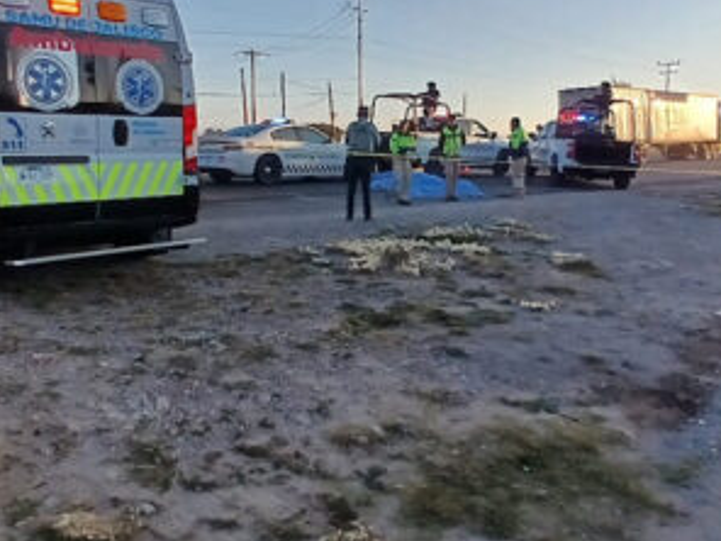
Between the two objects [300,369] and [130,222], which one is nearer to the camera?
[300,369]

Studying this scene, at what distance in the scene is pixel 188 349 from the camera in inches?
230

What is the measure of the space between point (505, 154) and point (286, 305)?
2121 cm

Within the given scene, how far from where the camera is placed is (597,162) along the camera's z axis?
21775mm

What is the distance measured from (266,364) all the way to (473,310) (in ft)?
7.75

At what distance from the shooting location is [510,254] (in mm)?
9998

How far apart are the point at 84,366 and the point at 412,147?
11.9 meters

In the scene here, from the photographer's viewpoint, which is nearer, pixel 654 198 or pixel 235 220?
pixel 235 220

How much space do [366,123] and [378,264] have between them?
4520 millimetres

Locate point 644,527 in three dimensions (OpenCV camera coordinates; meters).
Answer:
(1.28, 1.15, 3.96)

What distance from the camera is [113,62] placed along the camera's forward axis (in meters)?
7.43

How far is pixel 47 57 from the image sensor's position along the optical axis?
22.8 feet

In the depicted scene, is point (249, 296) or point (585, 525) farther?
point (249, 296)

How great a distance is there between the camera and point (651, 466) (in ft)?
15.1

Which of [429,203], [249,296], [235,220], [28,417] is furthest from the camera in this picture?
[429,203]

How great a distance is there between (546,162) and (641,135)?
1501 centimetres

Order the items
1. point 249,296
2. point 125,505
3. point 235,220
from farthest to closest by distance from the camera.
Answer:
point 235,220 → point 249,296 → point 125,505

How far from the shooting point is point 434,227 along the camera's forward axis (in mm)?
11971

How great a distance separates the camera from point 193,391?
5074 millimetres

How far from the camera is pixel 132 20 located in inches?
297

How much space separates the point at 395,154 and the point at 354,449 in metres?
12.4

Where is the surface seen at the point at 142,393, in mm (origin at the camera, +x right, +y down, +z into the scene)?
(-1245, 695, 4991)

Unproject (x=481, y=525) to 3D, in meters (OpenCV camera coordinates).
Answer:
(0.52, 1.09, 3.80)
